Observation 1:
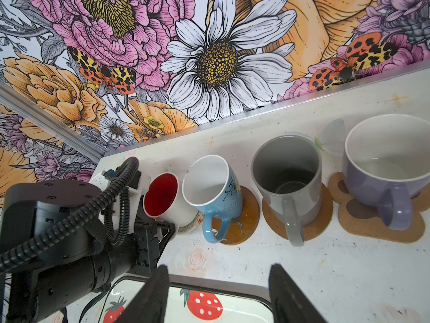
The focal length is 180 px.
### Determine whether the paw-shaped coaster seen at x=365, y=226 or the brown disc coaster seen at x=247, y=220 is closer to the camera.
the paw-shaped coaster

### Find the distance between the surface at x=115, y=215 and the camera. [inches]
9.4 inches

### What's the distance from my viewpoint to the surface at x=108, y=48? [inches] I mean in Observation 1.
17.1 inches

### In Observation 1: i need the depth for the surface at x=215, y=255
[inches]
12.7 inches

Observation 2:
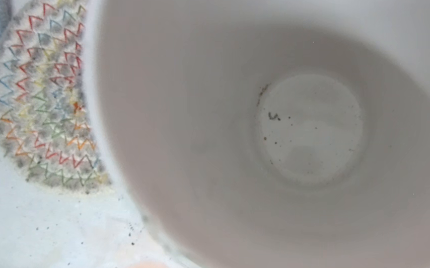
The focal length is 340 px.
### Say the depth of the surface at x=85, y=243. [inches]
7.4 inches

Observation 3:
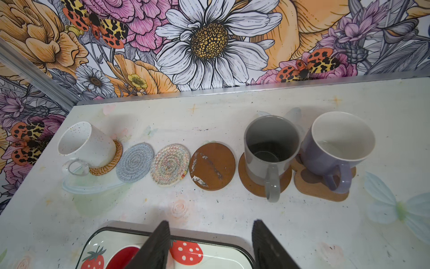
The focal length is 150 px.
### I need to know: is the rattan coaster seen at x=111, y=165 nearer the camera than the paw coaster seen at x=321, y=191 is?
no

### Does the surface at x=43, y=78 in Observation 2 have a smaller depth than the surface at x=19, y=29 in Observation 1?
yes

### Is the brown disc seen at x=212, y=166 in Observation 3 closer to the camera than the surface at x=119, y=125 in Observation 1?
yes

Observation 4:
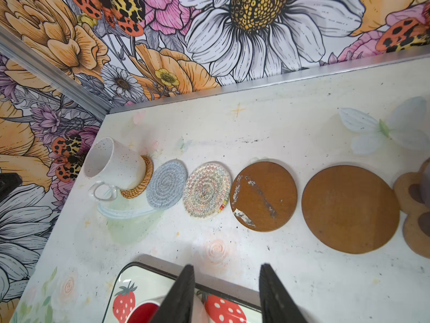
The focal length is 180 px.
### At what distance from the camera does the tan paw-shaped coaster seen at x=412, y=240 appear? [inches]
7.5 inches

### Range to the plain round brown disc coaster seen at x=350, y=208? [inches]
8.8 inches

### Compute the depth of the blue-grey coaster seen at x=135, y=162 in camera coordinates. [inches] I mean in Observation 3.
16.0 inches

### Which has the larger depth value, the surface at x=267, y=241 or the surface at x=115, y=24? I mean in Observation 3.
the surface at x=115, y=24

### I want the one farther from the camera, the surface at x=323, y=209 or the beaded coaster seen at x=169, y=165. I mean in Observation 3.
the beaded coaster seen at x=169, y=165

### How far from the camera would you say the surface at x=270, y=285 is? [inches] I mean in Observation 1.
3.4 inches

